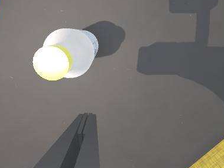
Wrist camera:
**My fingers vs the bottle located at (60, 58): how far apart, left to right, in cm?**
3.0 cm left

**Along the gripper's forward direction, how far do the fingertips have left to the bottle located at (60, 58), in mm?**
around 40 mm

